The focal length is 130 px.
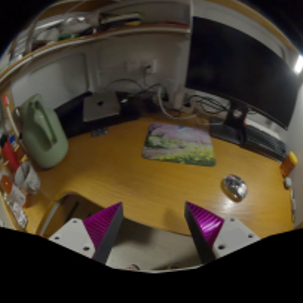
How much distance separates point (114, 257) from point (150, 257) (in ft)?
0.991

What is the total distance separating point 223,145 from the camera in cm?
50.1

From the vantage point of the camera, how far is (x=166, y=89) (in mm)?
649

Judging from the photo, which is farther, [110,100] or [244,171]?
[110,100]

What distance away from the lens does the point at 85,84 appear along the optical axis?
0.756 m

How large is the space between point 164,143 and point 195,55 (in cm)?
36.2

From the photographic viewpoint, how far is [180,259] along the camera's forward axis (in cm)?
77.3

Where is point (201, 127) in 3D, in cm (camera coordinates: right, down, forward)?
(23.5, -11.8, 58.0)

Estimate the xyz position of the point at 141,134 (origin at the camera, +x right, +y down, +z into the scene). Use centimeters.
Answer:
(-3.9, -7.0, 52.6)

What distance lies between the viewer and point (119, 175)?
0.385 metres

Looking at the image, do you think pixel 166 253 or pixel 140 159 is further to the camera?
pixel 166 253

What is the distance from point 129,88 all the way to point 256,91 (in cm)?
73.6

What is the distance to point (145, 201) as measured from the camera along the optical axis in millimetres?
332

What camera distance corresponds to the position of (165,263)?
75.0 cm

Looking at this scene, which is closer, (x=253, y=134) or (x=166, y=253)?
(x=253, y=134)

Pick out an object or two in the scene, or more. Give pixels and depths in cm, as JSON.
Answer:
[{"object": "wooden desk", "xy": [114, 168], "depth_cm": 40.3}]

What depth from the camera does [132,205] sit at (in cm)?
32.1

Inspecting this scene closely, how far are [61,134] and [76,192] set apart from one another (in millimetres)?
199
